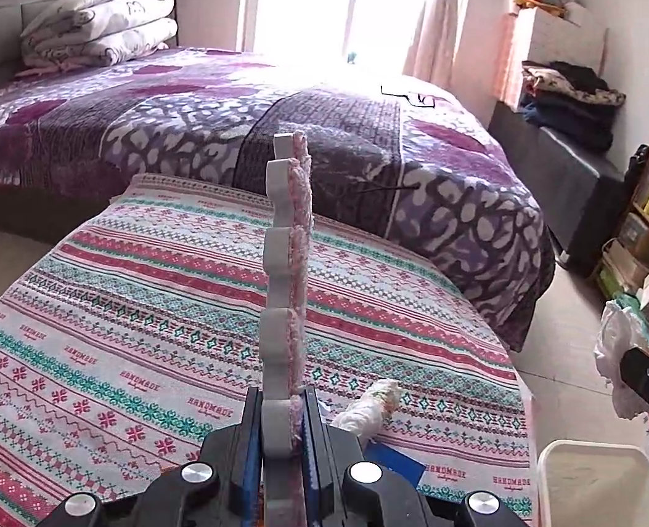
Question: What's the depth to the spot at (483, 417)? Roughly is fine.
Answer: roughly 34 cm

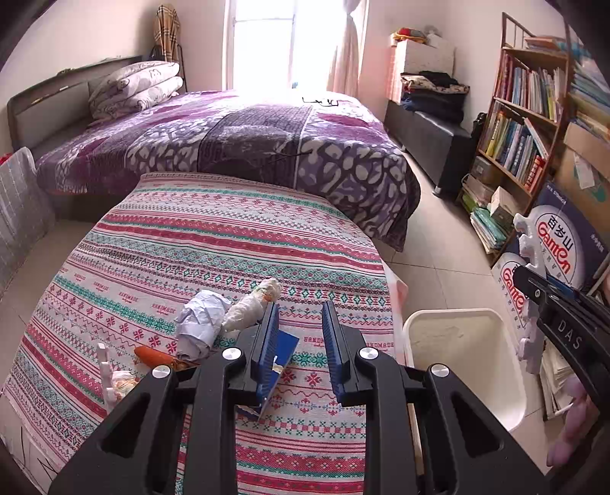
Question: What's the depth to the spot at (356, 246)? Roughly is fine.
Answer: roughly 41 cm

